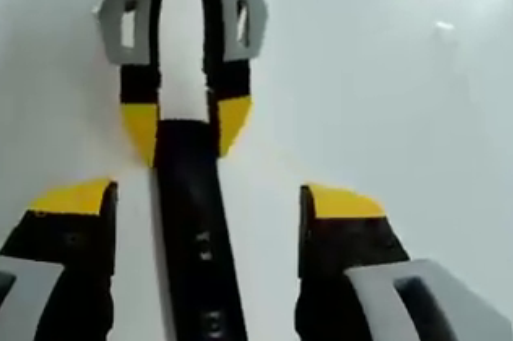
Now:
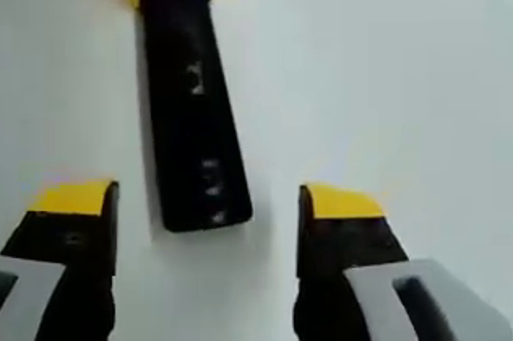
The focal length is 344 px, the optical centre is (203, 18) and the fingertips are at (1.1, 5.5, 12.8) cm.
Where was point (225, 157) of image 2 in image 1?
[229, 309]
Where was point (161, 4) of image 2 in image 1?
[176, 173]
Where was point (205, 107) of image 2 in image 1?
[212, 269]
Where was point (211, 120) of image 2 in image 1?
[217, 281]
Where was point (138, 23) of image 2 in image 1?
[151, 176]
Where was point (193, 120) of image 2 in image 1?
[202, 277]
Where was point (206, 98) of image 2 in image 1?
[214, 263]
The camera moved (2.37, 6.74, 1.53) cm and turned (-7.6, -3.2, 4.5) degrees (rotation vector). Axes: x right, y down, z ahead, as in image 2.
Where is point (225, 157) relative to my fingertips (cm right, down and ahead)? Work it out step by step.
In image 1: (229, 309)
Lens distortion: too large to triangulate
Depth ≈ 13.4 cm
Right of the camera ≈ 0.9 cm
Down from the camera ≈ 5.8 cm
Offset = (right, down, depth) - fingertips = (0.9, 5.8, 13.4) - (1.1, 5.5, 12.8) = (-0.2, 0.3, 0.6) cm
Would the fingertips close on that exact spot? maybe
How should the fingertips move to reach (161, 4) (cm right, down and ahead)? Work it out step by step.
In image 1: (176, 173)
Lens distortion: too large to triangulate
Depth ≈ 18.6 cm
Right of the camera = (x - centre x) × depth / focal length = (161 - 203) × 18.6 / 344 = -2.3 cm
Down from the camera = (y - centre y) × depth / focal length = (4 - 18) × 18.6 / 344 = -0.8 cm
Offset = (right, down, depth) - fingertips = (-2.3, -0.8, 18.6) - (1.1, 5.5, 12.8) = (-3.4, -6.3, 5.8) cm
Would the fingertips close on that exact spot? no
